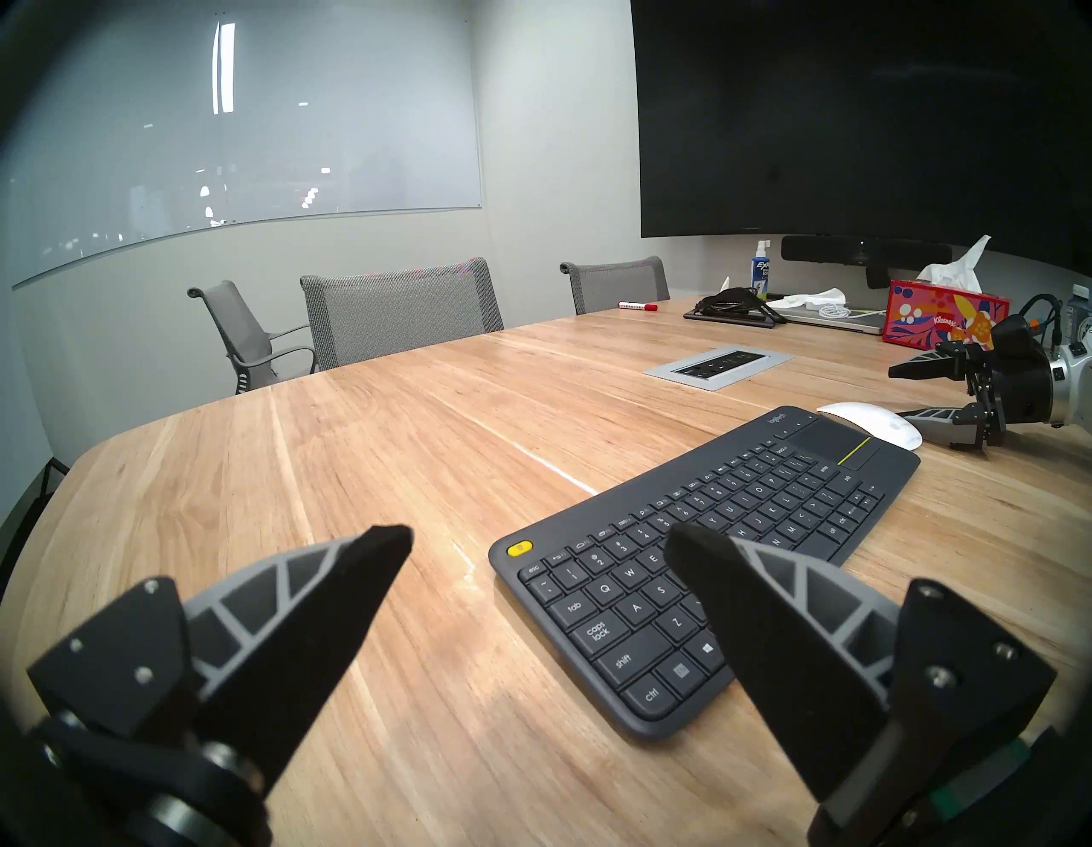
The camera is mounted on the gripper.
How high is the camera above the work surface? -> 182 mm
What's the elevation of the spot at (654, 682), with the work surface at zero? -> 16 mm
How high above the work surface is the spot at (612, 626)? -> 17 mm
